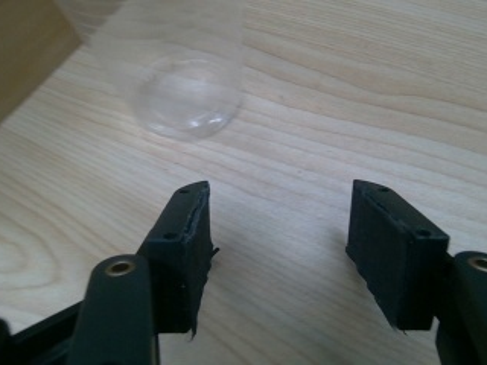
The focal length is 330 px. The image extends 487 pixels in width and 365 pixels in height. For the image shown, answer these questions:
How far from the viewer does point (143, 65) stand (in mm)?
101

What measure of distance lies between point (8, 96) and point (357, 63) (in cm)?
15.7

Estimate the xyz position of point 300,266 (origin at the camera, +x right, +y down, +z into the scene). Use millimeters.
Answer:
(19, 28, 108)

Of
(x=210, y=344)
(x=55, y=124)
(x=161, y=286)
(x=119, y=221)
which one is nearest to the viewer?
(x=161, y=286)

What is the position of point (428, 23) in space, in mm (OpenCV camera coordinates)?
(94, -80, 164)

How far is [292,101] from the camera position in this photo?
0.144 m

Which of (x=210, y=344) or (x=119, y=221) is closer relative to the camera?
(x=210, y=344)

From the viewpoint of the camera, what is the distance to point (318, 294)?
0.103 meters

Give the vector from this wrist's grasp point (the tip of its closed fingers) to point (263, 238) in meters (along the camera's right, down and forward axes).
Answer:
(-0.005, 0.013, 0.002)

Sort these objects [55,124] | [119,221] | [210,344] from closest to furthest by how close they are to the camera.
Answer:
1. [210,344]
2. [119,221]
3. [55,124]

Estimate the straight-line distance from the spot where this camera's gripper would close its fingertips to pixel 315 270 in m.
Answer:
0.026

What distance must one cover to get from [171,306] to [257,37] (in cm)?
14.1

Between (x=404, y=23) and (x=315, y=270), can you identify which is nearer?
(x=315, y=270)

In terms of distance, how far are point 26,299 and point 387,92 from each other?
0.158m

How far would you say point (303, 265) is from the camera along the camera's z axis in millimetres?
108

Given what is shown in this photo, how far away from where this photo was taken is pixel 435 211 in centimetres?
11.4

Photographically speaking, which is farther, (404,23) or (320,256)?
(404,23)

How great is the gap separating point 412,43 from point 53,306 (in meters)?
0.186

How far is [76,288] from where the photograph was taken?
11.0 cm

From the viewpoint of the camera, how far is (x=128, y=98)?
121 mm

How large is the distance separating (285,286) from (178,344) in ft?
0.120

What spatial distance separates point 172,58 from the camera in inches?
3.91

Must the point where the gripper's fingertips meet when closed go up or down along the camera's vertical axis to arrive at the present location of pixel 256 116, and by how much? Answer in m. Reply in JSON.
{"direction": "up", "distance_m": 0.035}

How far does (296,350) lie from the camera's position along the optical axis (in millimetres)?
96

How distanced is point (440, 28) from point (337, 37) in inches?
2.06

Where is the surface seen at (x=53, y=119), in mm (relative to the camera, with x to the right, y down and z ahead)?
(-83, -28, 147)

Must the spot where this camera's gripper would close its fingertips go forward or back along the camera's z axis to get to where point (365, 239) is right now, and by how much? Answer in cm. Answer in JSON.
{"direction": "back", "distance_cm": 3.0}
